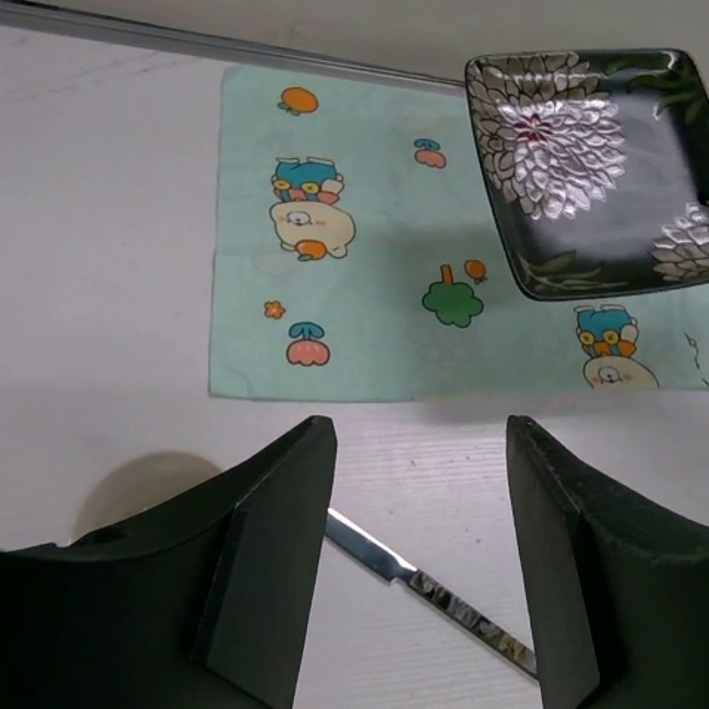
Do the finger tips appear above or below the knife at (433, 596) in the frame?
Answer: Above.
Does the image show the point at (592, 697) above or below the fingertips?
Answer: Below.
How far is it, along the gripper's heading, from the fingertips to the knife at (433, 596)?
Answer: Roughly 4.0 cm.
